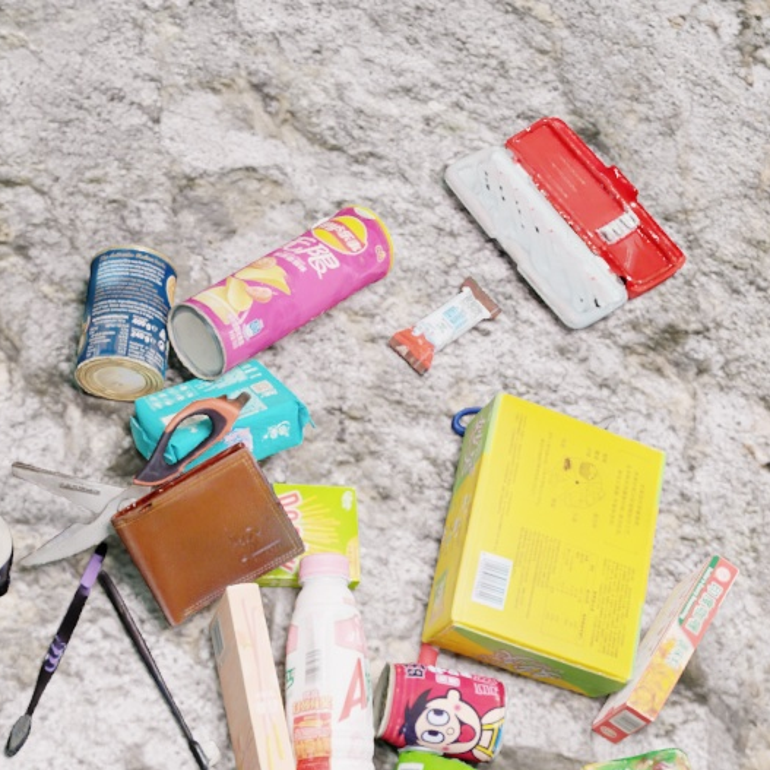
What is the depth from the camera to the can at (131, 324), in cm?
112.1
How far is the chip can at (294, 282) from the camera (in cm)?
113.6
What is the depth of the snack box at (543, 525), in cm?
108.6
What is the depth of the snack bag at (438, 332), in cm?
119.4
